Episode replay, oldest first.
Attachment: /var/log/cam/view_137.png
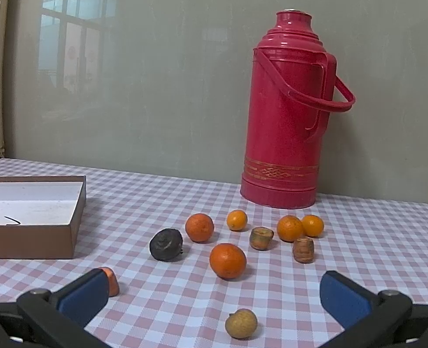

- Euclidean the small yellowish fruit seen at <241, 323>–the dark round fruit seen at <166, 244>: 0.154 m
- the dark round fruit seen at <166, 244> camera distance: 0.379 m
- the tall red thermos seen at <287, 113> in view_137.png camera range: 0.552 m
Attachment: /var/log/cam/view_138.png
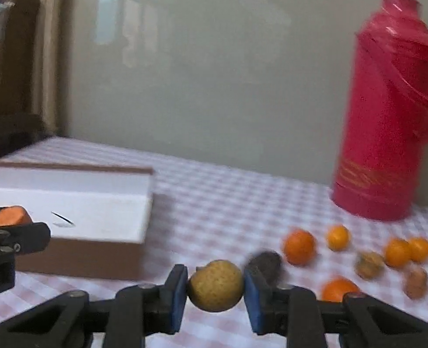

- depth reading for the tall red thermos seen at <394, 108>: 0.422 m
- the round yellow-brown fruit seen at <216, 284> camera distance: 0.113 m
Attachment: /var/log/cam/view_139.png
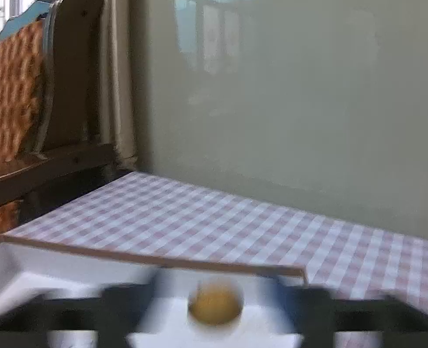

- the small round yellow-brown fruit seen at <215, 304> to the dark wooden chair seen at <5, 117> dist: 0.692 m
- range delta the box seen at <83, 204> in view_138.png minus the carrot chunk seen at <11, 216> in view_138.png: 0.252 m
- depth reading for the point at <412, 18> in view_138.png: 0.399 m
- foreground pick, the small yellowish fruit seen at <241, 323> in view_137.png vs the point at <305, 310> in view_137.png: the small yellowish fruit seen at <241, 323> in view_137.png
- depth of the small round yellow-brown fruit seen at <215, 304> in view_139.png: 0.111 m
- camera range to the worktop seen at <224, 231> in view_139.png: 0.425 m
